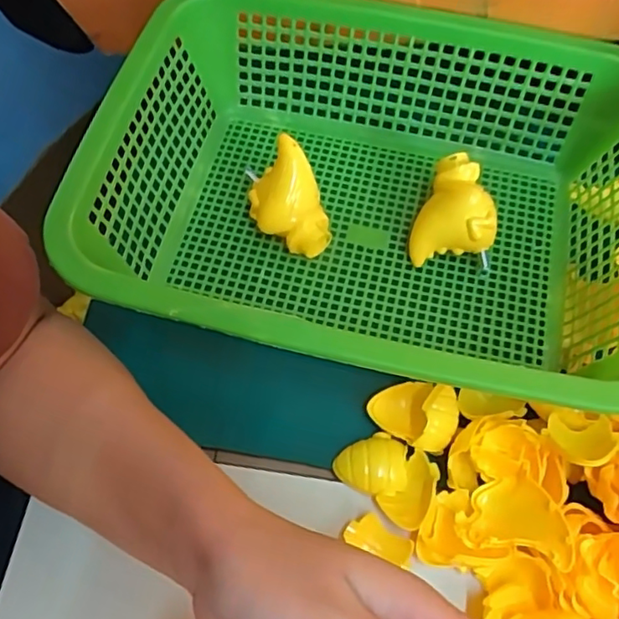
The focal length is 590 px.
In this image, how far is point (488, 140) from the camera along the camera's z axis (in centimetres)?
45.6

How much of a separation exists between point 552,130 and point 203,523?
375mm

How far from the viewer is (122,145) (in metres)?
0.371

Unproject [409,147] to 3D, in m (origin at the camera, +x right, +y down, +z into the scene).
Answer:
(0.079, -0.128, 0.472)

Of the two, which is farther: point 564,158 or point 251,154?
point 251,154

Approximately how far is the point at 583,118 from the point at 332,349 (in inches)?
10.58

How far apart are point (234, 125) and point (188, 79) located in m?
0.065

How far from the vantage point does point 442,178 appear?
1.324ft

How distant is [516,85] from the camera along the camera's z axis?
0.424 m

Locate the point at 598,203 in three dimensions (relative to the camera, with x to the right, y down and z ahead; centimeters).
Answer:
(19.8, -7.3, 40.9)

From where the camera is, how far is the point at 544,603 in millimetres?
310

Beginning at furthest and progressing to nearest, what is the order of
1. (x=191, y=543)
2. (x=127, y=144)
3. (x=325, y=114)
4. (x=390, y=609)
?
(x=325, y=114), (x=127, y=144), (x=191, y=543), (x=390, y=609)

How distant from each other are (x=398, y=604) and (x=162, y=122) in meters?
0.342

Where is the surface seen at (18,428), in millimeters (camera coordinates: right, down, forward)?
(-145, 59, 288)

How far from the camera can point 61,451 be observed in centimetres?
27.0

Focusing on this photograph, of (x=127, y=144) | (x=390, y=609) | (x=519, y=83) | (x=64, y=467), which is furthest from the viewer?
(x=519, y=83)

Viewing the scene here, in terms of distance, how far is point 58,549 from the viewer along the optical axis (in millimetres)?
340

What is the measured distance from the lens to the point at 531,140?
0.446 metres

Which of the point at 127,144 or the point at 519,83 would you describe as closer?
the point at 127,144

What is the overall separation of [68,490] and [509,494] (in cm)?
23.6

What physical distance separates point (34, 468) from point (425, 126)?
1.181 ft

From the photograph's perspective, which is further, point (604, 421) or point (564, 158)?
point (564, 158)

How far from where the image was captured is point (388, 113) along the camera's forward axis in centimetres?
46.3
